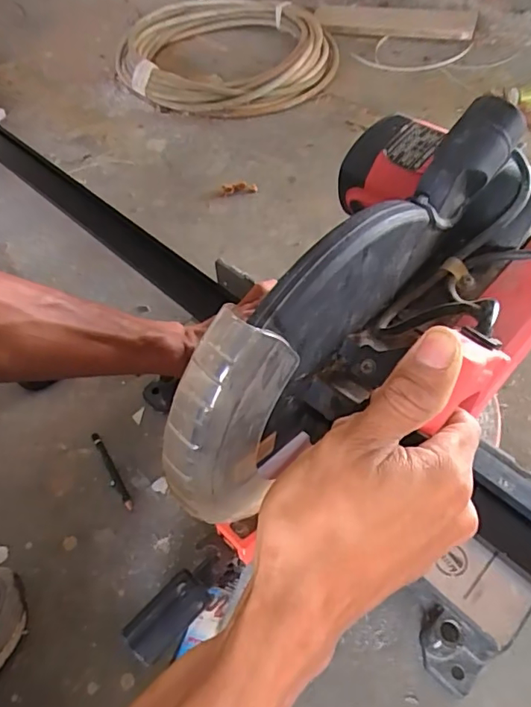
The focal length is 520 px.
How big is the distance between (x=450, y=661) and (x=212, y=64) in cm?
109.5

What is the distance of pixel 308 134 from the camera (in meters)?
0.935

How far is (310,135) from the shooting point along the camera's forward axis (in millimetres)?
934

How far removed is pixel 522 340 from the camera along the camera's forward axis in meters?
0.374

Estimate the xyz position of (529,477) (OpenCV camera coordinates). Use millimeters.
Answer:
(213, 100, 421)

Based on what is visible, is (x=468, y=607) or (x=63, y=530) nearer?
(x=468, y=607)

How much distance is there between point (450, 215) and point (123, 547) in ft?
1.443

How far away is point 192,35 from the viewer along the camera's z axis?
1.125 m

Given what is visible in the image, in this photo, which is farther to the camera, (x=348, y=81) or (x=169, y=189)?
(x=348, y=81)

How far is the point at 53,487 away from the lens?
0.582 metres

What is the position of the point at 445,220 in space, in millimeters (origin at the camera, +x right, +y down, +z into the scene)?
(130, -96, 373)

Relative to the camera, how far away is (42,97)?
1094 millimetres

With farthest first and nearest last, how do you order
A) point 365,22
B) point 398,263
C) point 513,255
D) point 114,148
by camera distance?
point 365,22
point 114,148
point 513,255
point 398,263

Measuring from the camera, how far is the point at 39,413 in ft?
2.092

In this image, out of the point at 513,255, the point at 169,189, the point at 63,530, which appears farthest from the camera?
the point at 169,189

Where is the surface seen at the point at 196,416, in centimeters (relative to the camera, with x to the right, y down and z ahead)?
(-3.8, 3.4, 28.7)

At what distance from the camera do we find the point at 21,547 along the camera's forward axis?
54.3 cm

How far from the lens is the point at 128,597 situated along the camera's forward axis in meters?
0.513

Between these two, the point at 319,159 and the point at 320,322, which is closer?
the point at 320,322

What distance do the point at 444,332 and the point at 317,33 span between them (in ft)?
3.189

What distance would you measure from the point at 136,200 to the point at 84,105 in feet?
1.155

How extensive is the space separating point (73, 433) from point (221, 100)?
66.1 cm

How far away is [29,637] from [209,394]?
0.381 meters
